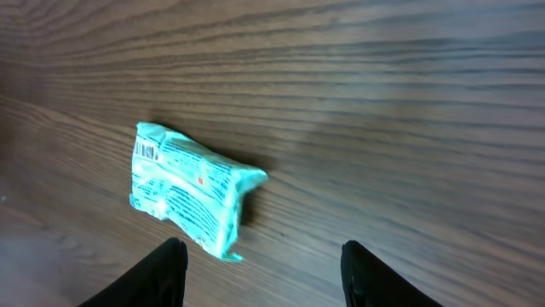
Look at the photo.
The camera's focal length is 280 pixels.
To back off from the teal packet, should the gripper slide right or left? right
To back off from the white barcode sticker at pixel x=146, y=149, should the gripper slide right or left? right
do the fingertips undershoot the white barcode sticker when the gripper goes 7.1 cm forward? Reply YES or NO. YES
